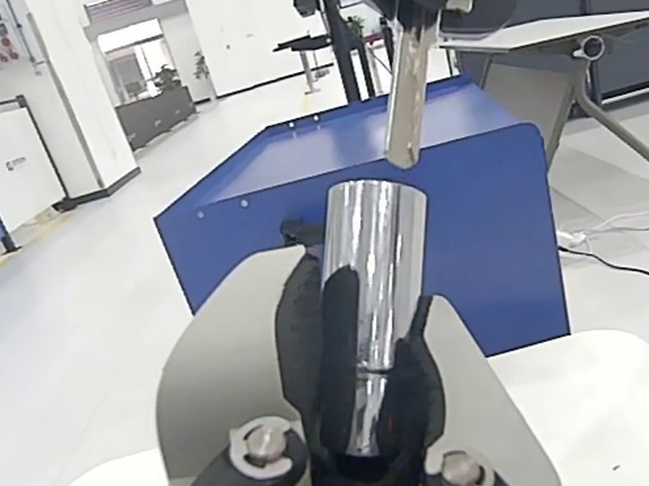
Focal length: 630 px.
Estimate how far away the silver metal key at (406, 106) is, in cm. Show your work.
Real size ≈ 2.9 cm
Edges: (399, 166), (418, 25)
Size in pixels = √((418 - 399)² + (166 - 25)²) = 142 px
Depth = focal length × real size / size in pixels = 630 × 2.9 / 142 = 12.9 cm
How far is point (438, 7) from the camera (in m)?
0.12
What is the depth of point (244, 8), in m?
7.13
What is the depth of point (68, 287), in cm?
368.6
